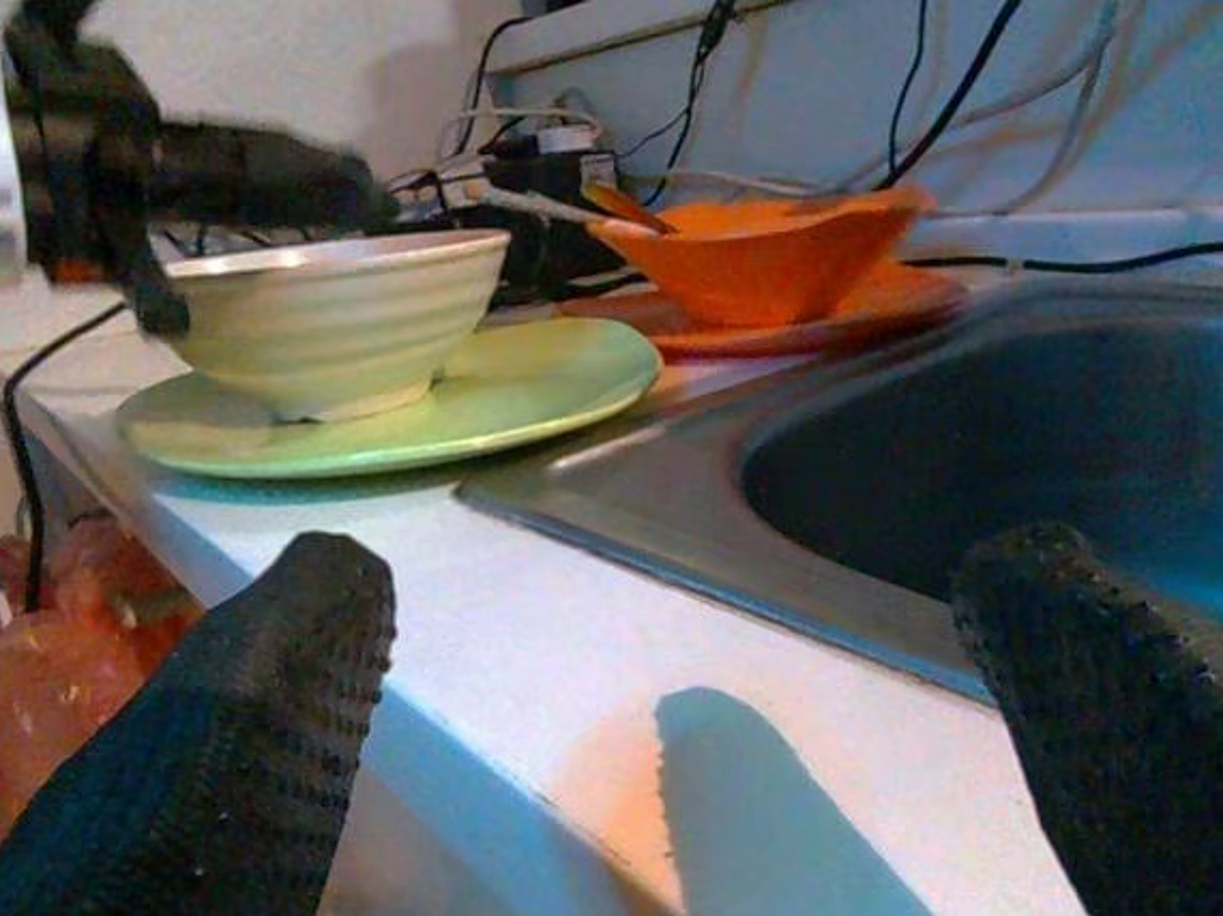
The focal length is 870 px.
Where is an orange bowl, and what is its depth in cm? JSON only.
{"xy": [762, 262], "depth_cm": 41.7}
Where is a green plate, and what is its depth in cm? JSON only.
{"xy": [524, 385], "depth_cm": 35.9}
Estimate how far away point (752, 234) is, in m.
0.402
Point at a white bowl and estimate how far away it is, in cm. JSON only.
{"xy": [327, 331], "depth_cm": 29.7}
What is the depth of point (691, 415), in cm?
32.0
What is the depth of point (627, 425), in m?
0.310
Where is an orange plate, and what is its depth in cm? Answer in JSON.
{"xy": [934, 299], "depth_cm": 40.9}
